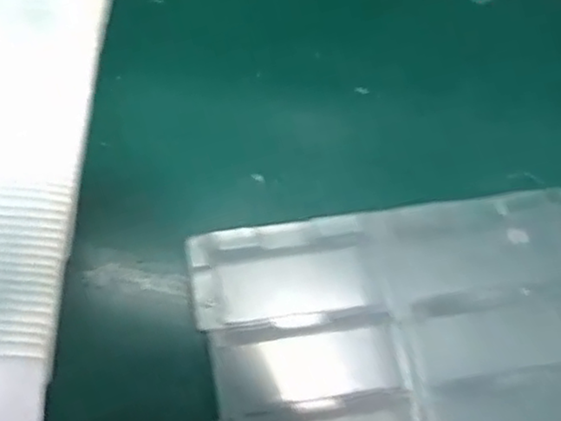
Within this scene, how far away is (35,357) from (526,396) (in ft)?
0.796

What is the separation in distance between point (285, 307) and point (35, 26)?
0.203 metres

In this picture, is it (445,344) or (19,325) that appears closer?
(19,325)

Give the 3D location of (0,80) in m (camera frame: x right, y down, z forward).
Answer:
(-0.154, -0.071, 0.360)

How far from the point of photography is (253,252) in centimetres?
36.7

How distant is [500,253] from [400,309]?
6.0 centimetres

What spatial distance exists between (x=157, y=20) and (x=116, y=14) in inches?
1.08

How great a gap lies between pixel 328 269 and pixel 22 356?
0.161 metres

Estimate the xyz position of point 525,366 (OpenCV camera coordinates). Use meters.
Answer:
(0.117, 0.074, 0.379)

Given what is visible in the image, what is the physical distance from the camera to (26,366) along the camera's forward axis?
1.119ft

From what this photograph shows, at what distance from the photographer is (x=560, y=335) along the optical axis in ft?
1.258

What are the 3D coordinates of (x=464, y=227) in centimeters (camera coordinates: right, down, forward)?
(9.3, 0.7, 38.7)

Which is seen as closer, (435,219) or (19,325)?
(19,325)

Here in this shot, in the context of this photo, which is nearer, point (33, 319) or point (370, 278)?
point (33, 319)

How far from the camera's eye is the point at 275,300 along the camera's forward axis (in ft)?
1.193

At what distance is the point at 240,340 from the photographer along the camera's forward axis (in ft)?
1.164

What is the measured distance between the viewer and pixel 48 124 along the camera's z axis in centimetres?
36.2

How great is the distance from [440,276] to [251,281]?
97 millimetres

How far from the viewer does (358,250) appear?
381mm

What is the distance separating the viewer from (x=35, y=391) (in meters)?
0.341

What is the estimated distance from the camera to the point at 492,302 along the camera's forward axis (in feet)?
1.250
